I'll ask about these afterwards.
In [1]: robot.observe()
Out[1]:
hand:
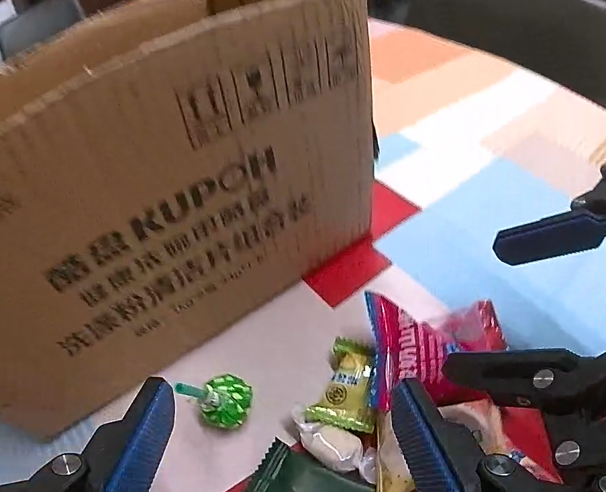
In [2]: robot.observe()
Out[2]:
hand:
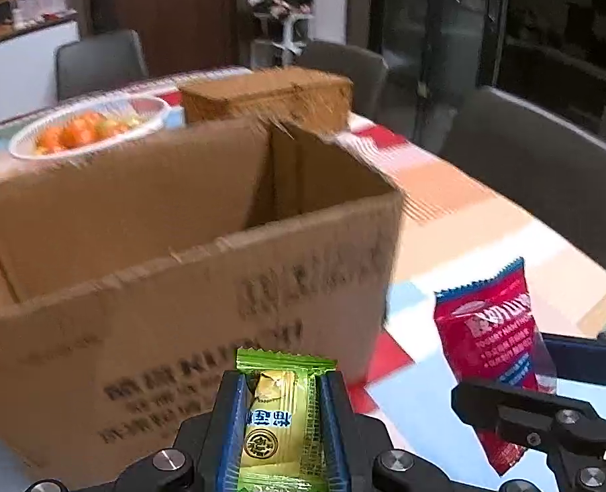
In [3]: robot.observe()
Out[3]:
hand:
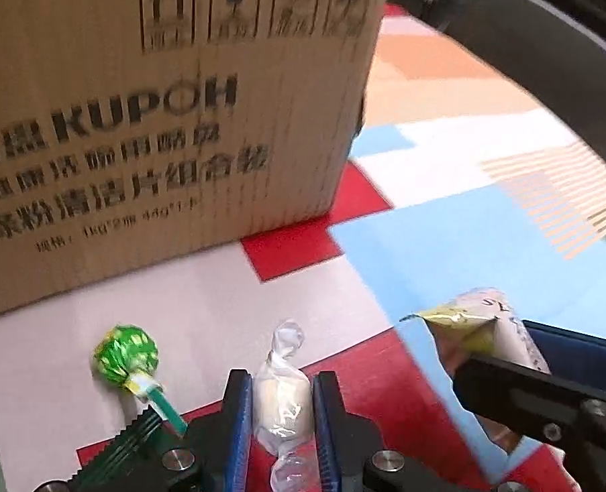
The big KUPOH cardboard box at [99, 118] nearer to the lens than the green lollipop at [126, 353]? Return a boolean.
True
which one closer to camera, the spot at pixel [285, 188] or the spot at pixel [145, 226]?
The spot at pixel [145, 226]
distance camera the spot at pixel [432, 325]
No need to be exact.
~12 cm
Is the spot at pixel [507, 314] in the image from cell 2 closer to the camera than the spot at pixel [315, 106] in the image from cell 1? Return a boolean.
True
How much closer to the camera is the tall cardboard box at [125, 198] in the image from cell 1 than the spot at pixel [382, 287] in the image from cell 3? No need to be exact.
7 cm
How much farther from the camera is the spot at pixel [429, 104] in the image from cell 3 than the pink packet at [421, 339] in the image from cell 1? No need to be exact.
18 cm
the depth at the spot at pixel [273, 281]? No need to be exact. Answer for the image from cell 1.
~22 cm
